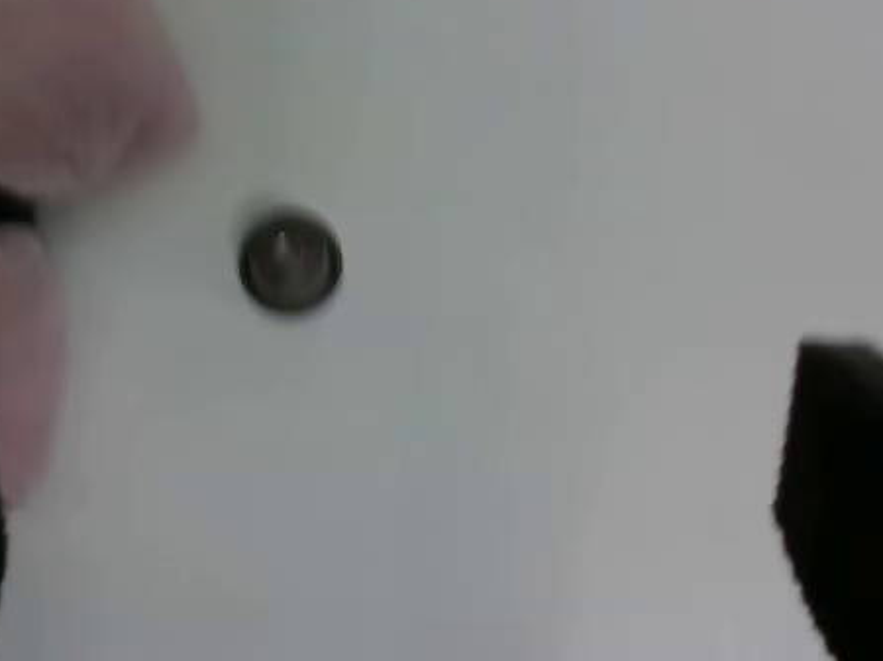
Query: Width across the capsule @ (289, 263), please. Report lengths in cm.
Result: 4 cm.
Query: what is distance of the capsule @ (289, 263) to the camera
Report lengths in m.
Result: 0.40 m.
